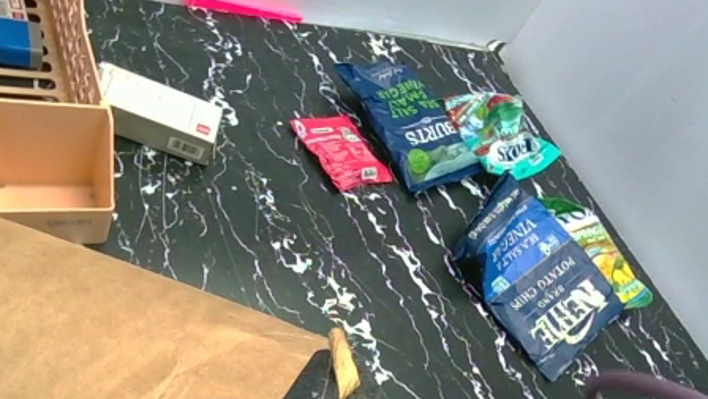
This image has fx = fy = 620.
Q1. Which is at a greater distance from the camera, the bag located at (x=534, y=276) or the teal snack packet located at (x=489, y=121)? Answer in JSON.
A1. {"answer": "teal snack packet"}

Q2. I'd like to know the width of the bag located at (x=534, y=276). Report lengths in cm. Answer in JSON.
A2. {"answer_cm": 18.3}

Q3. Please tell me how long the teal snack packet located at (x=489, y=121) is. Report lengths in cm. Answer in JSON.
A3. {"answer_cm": 13.8}

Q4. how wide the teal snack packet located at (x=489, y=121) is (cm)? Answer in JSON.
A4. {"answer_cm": 8.2}

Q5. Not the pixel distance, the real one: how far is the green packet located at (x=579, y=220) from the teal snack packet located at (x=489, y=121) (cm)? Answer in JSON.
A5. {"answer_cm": 17.8}

